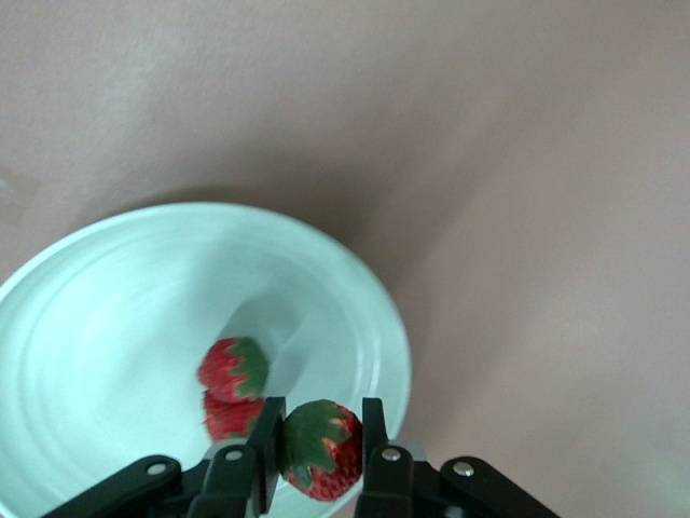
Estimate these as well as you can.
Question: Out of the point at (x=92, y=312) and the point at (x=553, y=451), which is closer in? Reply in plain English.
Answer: Of the point at (x=92, y=312) and the point at (x=553, y=451), the camera is closer to the point at (x=92, y=312).

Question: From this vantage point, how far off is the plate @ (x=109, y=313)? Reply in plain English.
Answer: The z-distance from the camera to the plate @ (x=109, y=313) is 19.0 cm.

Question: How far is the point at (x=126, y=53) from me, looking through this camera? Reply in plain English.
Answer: Relative to the camera, the point at (x=126, y=53) sits at a depth of 16.7 cm.

